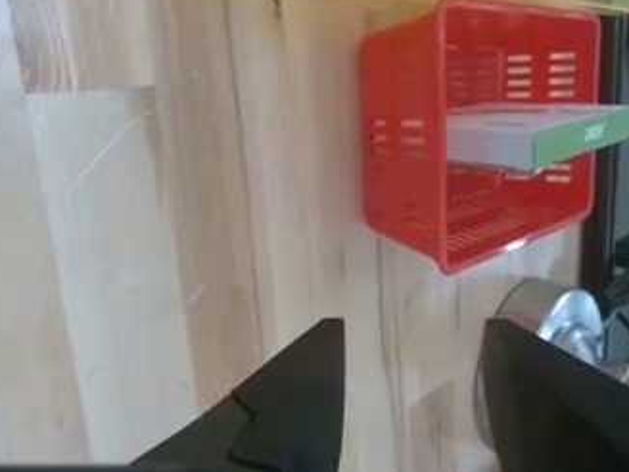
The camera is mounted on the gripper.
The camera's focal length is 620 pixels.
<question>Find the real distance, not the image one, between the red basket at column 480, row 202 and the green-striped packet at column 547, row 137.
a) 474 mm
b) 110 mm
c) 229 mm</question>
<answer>b)</answer>
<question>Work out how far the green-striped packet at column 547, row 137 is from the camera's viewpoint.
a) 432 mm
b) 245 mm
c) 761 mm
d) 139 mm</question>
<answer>b)</answer>
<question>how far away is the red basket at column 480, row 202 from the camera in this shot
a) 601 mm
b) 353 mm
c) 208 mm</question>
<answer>b)</answer>
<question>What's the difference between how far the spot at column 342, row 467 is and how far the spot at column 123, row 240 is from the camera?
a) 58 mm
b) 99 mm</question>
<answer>b)</answer>
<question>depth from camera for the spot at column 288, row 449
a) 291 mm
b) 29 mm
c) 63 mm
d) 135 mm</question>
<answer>c)</answer>
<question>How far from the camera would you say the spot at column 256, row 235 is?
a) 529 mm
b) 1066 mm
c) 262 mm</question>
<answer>c)</answer>
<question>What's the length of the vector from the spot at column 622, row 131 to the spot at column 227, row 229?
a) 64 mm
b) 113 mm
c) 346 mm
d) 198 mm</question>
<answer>d)</answer>
